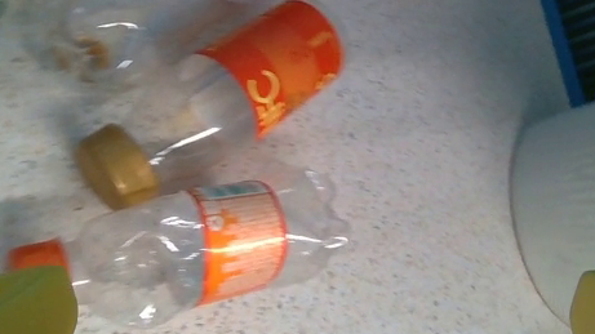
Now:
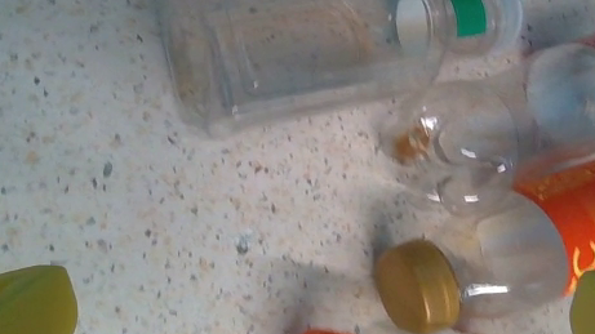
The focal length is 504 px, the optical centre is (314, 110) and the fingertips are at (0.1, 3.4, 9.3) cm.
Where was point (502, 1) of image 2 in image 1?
out of view
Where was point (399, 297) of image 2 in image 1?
[104, 187]
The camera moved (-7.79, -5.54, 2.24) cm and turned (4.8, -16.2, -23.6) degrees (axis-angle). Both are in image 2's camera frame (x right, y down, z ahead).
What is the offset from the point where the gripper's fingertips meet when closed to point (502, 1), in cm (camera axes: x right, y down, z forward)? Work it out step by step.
Same point in image 1: out of view, so can't triangulate
Estimated depth: about 23.4 cm
Right of the camera = (x - centre x) * depth / focal length = (502 - 314) * 23.4 / 504 = 8.7 cm
Down from the camera = (y - centre y) * depth / focal length = (1 - 110) * 23.4 / 504 = -5.1 cm
From the fingertips = (right, down, depth) - fingertips = (8.7, -5.1, 23.4) - (0.1, 3.4, 9.3) = (8.6, -8.5, 14.1) cm
Between the fingers? no
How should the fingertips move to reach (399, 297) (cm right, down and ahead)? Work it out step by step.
Same point in image 1: (104, 187)
Lens distortion: small
With the camera's turn undone = (104, 187) rotated by (-4.8, 16.2, 23.6) degrees = (232, 165)
Disparity in x = 232 - 399 = -167 px
Pixels from centre = 232 - 314 = -82 px
Depth = (focal length * move right - pixels from centre * move ahead) / disparity = (504 * (-7.79) - (-82) * 2.24) / (-167) = (-3926.16 - (-183.68)) / (-167) = -3742.48 / (-167) = 22.4 cm
Right of the camera = (x - centre x) * depth / focal length = (399 - 314) * 22.4 / 504 = 3.8 cm
Down from the camera = (y - centre y) * depth / focal length = (297 - 110) * 22.4 / 504 = 8.3 cm
From the fingertips = (right, down, depth) - fingertips = (3.8, 8.3, 22.4) - (0.1, 3.4, 9.3) = (3.7, 4.9, 13.1) cm
Between the fingers? no
